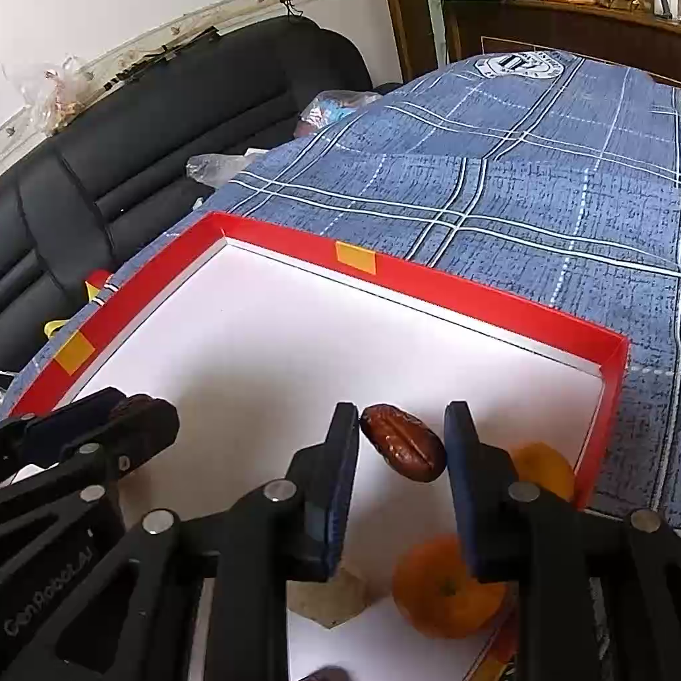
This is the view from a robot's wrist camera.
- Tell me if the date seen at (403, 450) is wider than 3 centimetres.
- No
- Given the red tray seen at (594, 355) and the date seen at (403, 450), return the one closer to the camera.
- The date
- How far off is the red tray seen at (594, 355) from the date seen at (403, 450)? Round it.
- Approx. 3 inches
